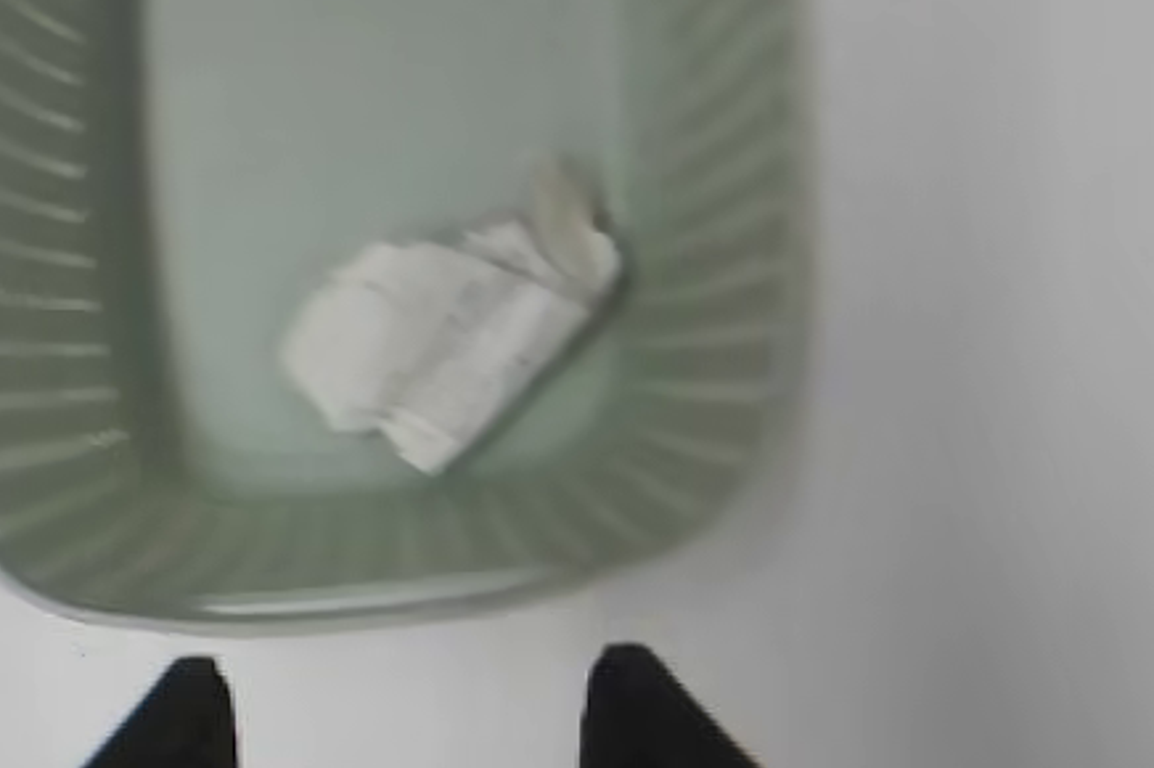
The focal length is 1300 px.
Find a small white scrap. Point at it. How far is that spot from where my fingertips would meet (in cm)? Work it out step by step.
Where the fingertips would meet: at (416, 754), depth ≈ 12.1 cm
Small white scrap: at (427, 337), depth ≈ 29.1 cm
Ahead = object depth - fingertip depth = 29.1 - 12.1 = 17.0 cm
Right of the fingertips ≈ 0.1 cm
Down from the fingertips ≈ -5.8 cm
Straight-line distance = √(ahead² + right² + down²) = √(17.0² + 0.1² + (-5.8)²) = 18.0 cm
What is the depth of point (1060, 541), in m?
0.305
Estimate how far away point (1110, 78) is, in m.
0.299
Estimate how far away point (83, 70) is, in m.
0.285
